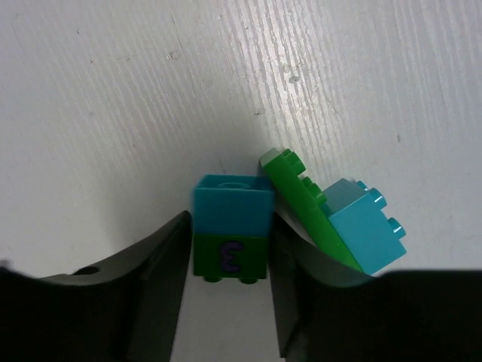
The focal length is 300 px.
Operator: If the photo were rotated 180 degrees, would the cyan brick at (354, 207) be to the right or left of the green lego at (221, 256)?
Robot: left
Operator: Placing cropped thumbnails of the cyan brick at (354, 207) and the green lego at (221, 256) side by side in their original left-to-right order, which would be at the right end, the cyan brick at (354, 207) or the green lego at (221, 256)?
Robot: the cyan brick
